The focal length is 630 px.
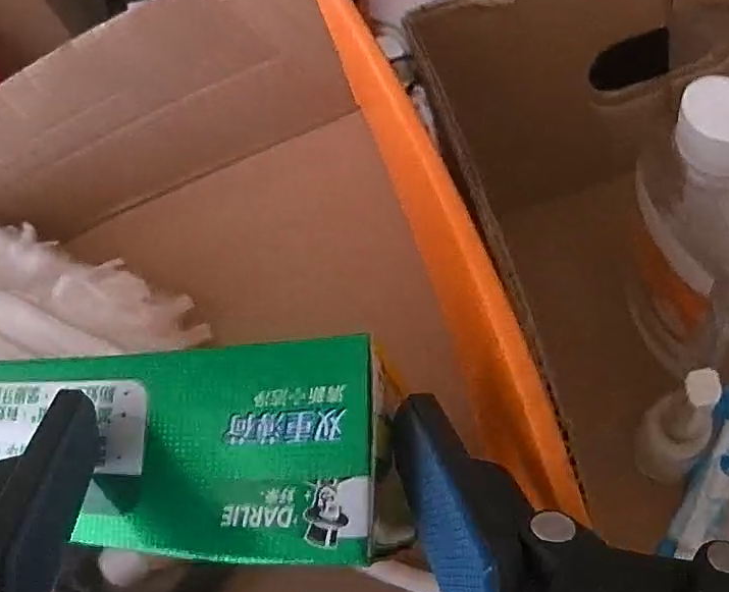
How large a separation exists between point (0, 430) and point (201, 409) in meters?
0.06

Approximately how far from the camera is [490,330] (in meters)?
0.12

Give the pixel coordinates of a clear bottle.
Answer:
[707, 195]

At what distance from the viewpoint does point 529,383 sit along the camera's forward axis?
0.11 metres

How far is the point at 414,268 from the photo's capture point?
239 millimetres

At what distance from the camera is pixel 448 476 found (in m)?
0.09

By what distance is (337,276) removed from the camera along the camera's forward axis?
248 mm

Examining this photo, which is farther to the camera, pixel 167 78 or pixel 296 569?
pixel 167 78

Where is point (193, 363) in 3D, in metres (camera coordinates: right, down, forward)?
(-0.032, 0.013, 0.116)

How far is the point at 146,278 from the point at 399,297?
0.12 m

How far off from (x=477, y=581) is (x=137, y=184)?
0.876ft

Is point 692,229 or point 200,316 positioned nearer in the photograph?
point 692,229

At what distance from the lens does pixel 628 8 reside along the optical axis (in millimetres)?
239

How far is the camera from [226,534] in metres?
0.10

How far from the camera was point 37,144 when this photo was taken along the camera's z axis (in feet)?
0.85

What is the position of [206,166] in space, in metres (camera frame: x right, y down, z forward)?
(-0.076, -0.063, 0.293)

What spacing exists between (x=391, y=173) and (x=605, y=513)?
16.8 centimetres

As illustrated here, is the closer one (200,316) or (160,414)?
(160,414)
